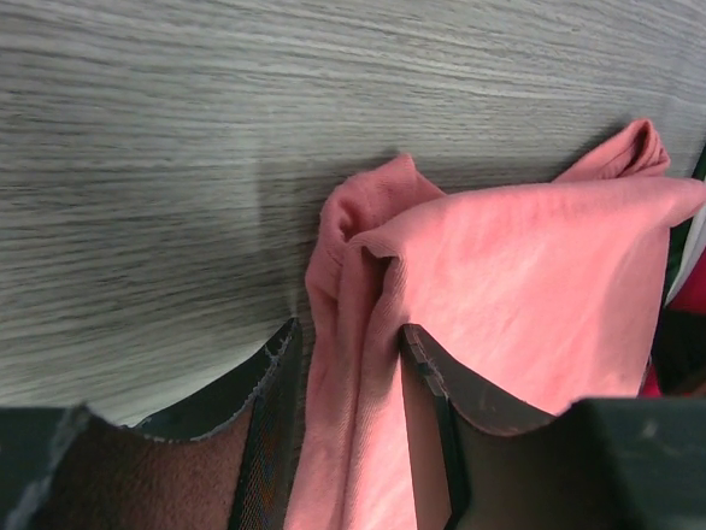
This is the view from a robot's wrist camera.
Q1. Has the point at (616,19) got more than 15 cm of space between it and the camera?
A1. Yes.

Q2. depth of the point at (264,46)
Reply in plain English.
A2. Maybe 11.9 cm.

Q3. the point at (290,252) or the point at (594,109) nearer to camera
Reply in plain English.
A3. The point at (290,252), by the look of it.

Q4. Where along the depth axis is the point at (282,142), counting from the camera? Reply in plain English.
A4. Its depth is about 13.1 cm.

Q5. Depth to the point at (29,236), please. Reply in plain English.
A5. It's 10.3 cm away.

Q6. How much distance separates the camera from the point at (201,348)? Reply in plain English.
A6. I'd say 14.0 cm.

